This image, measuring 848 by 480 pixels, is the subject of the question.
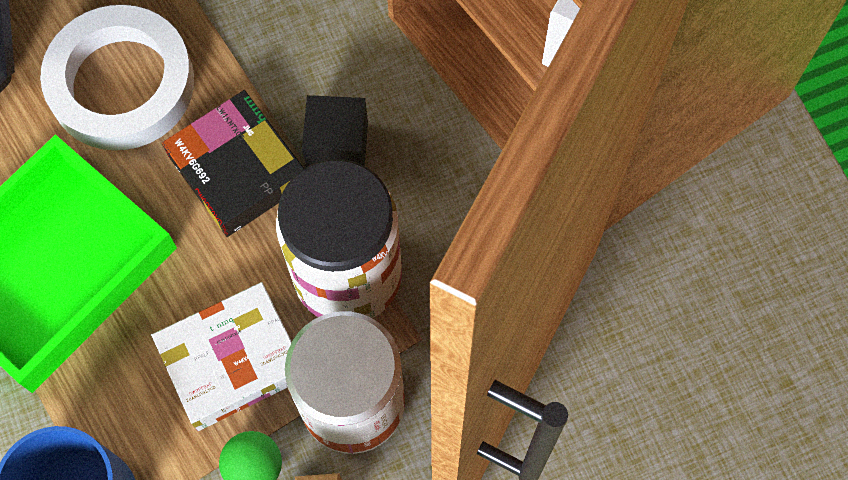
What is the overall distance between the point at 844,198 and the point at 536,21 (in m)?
0.29

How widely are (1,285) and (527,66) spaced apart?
1.374ft

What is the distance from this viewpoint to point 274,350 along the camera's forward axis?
88.8cm

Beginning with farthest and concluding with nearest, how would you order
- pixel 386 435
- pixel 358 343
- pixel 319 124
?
pixel 319 124, pixel 386 435, pixel 358 343

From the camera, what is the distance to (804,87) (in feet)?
6.54

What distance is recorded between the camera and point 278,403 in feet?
2.97

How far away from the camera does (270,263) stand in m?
0.94

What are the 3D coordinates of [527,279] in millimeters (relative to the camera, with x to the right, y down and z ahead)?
(38, 15, 466)

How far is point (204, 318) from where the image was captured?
2.941ft

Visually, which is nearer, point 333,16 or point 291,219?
point 291,219

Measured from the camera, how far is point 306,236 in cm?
80.6

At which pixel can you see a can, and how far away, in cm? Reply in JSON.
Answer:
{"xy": [346, 381], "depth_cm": 79.7}

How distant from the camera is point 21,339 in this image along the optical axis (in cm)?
91.8

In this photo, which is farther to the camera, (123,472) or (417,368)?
(417,368)

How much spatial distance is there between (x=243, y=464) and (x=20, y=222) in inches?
10.41

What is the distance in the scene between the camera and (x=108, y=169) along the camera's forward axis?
966 millimetres

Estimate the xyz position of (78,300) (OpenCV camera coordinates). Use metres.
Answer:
(-0.253, 0.044, 0.928)

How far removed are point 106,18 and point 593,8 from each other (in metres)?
0.69
